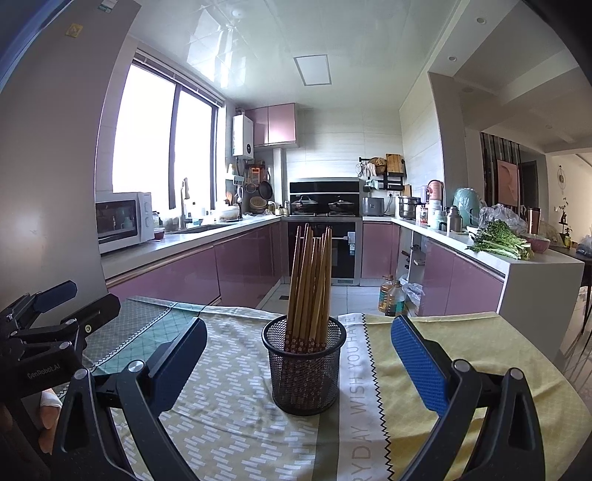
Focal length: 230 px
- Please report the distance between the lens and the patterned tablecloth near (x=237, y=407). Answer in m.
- 0.22 meters.
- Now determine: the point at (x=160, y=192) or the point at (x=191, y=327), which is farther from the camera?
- The point at (x=160, y=192).
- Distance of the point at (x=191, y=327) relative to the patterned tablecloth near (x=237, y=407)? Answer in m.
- 0.20 meters.
